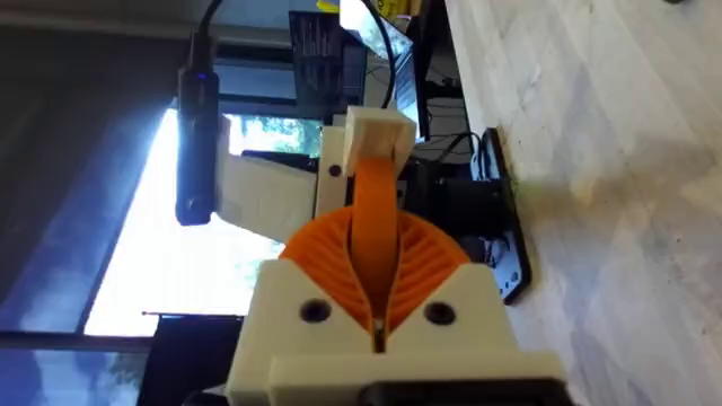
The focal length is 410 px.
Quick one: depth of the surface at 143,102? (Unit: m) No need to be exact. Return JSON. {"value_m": 2.49}
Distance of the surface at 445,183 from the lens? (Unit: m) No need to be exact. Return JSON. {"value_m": 0.44}
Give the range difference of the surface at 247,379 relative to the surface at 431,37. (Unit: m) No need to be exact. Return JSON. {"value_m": -0.99}
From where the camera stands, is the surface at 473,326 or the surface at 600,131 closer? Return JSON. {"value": "surface at 473,326"}
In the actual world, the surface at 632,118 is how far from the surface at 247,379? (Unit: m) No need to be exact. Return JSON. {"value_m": 0.27}
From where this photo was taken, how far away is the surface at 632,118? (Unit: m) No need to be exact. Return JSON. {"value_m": 0.26}
